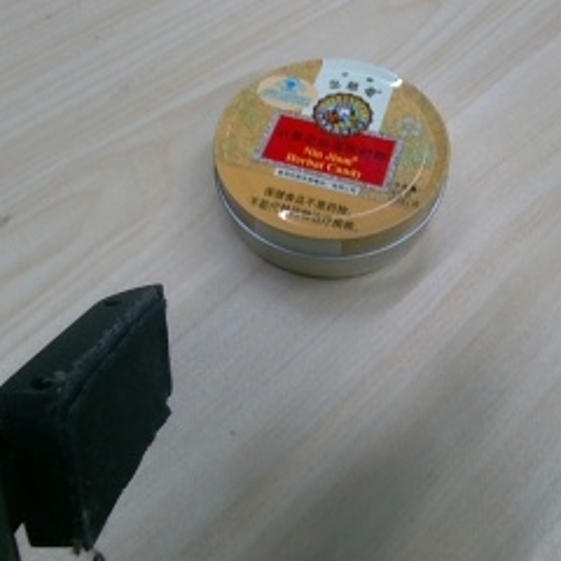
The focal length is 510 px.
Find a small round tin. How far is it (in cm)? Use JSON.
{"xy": [330, 136], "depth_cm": 15.1}
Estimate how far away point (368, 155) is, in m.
0.148
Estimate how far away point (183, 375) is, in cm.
14.2
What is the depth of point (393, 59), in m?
0.201
